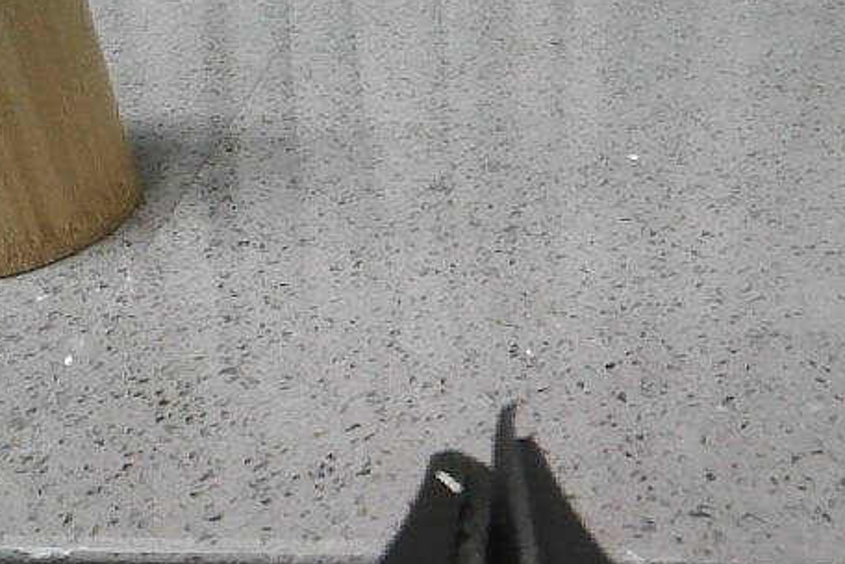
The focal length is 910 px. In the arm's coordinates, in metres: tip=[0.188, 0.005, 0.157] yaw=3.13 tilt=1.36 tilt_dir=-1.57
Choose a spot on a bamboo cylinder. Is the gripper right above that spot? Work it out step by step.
Bamboo cylinder: pixel (8, 167)
Where the gripper would land: below the image
Gap right in the image ≈ -0.131 m
Gap up in the image ≈ 0.143 m
Image right, in the arm's axes = (cos(yaw), sin(yaw)) = (cos(3.13), sin(3.13)) = (-1.000, 0.012)
Image up, in the arm's axes = (-sin(yaw), cos(yaw)) = (-0.012, -1.000)
Move = gap right * image right + gap up * image up = -0.131 * (-1.000, 0.012) + 0.143 * (-0.012, -1.000) = (0.129, -0.145) m
Target = tip + move = (0.188, 0.005) + (0.129, -0.145) = (0.317, -0.140) m
Length of the move = sqrt(0.129^2 + (-0.145)^2) = 0.194 m
Lined up (within 0.02 m)? 0.194 >= 0.02, so no
